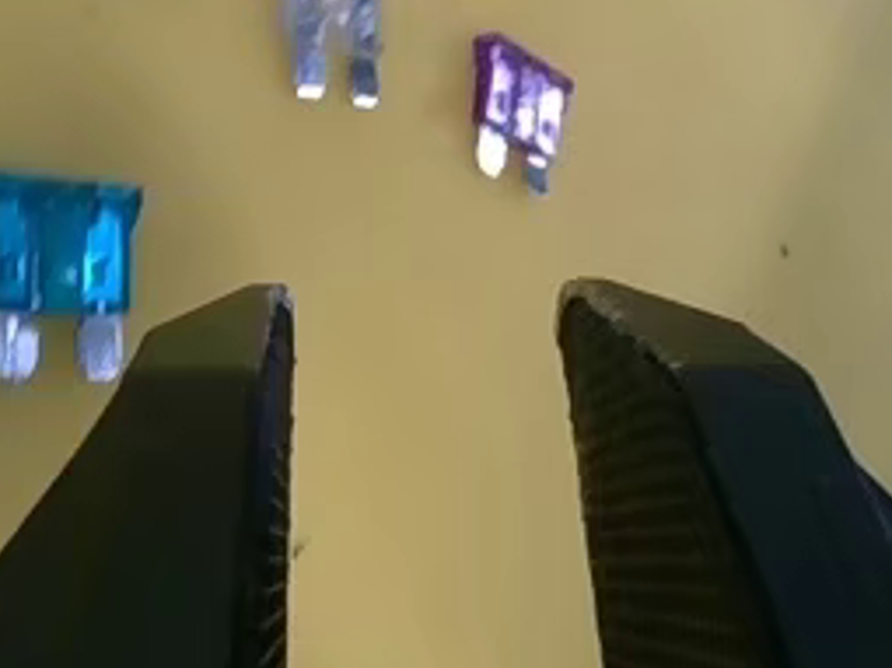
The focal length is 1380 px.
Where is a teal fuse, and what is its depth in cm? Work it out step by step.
Location: (43, 239)
Edge pixels: (34, 374), (52, 179)
Apparent size = √((52 - 34)² + (374 - 179)²) = 196 px
Physical size ≈ 1.8 cm
Depth = focal length · physical size / apparent size = 1380 · 1.8 / 196 = 12.7 cm
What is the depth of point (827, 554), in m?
0.064
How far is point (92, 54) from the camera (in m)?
0.142
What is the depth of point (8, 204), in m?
0.124
